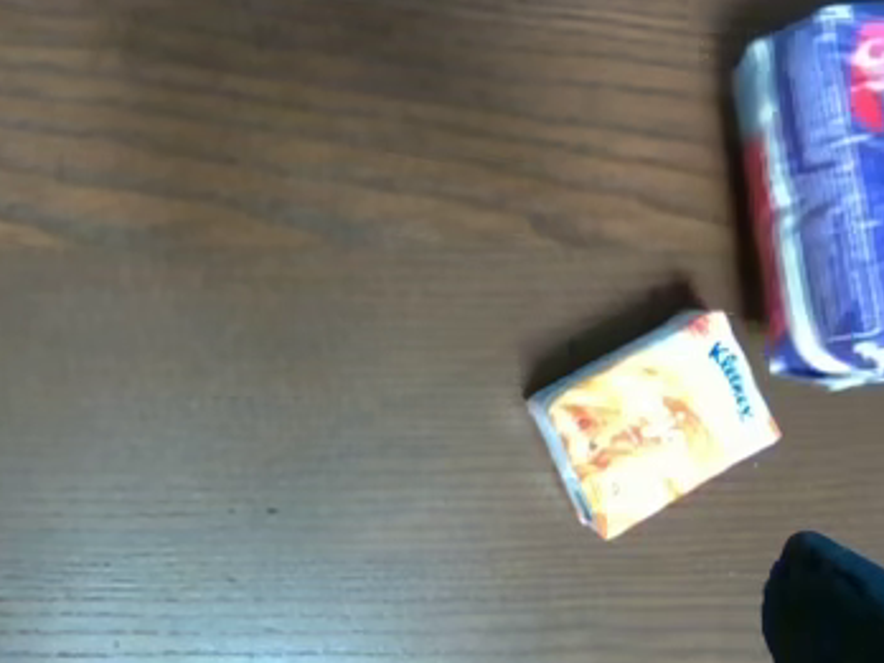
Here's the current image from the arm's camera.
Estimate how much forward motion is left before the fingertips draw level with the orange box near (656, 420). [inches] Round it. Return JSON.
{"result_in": 6}
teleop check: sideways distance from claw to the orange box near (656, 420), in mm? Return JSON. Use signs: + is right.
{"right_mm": 99}
